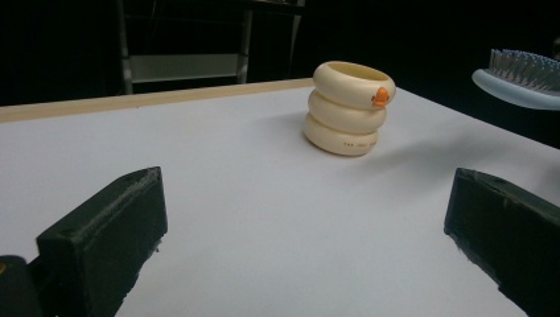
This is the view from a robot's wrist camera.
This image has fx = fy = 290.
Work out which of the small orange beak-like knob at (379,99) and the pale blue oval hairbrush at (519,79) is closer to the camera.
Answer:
The pale blue oval hairbrush
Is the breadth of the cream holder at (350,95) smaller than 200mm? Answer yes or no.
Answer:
Yes
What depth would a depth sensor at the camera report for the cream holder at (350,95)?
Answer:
326mm
